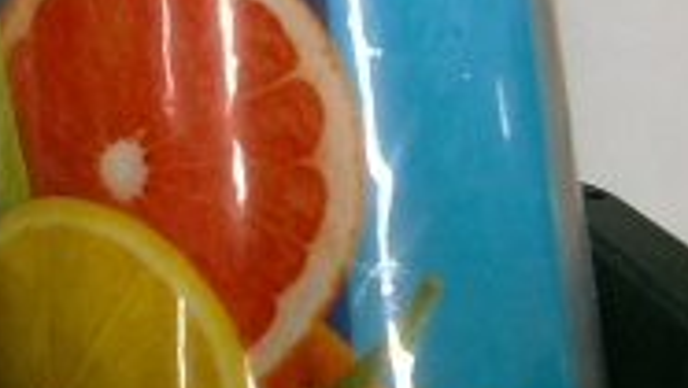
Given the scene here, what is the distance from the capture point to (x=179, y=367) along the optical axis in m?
0.06

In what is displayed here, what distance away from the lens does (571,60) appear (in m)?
0.32

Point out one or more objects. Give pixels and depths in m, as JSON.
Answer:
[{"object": "roll", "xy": [242, 190], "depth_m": 0.063}]

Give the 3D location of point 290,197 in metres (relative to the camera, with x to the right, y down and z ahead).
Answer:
(-0.004, 0.000, 0.064)

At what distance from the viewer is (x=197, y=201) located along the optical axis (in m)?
0.06

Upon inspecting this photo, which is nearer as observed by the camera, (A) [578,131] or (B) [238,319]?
(B) [238,319]

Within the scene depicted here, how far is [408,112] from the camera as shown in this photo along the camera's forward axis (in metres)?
0.07

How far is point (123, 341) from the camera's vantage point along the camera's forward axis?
63 mm

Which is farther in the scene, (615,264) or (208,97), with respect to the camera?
(615,264)

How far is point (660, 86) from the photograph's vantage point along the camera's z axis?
1.129 feet

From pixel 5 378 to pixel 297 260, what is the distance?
0.03m

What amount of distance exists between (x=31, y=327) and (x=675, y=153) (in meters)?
0.32

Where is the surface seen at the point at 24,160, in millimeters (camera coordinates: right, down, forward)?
(-28, -3, 68)

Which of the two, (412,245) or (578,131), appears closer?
(412,245)

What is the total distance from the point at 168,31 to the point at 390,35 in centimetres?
1.8

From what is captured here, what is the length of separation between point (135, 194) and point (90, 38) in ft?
0.05

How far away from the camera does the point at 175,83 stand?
0.06 m

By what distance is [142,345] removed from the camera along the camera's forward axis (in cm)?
6.3
